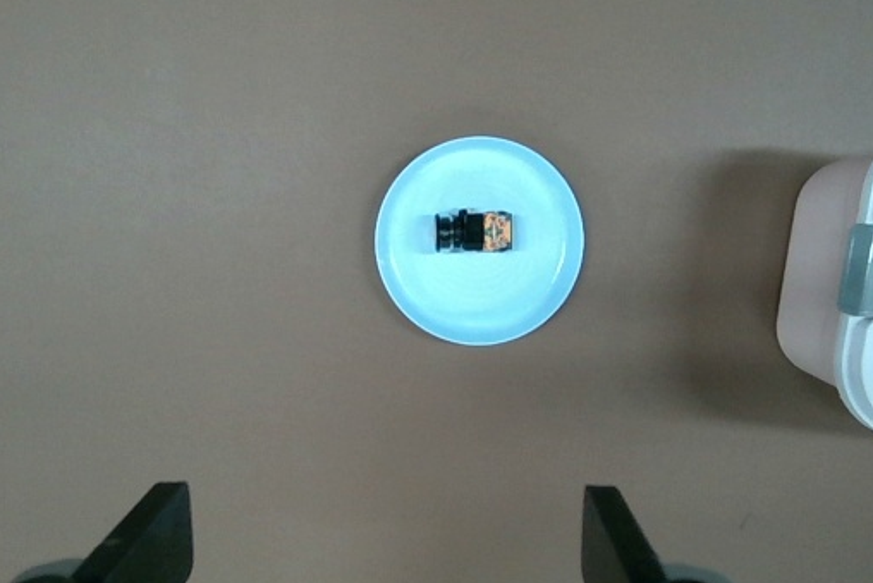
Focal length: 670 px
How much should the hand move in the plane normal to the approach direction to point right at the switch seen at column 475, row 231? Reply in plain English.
In the end effector's frame, pointing the fingers straight at the switch seen at column 475, row 231 calls for a shift of 5.1 cm to the right and 5.9 cm up.
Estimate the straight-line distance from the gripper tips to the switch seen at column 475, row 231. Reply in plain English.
Measured at the fingertips, my distance to the switch seen at column 475, row 231 is 43.5 cm.
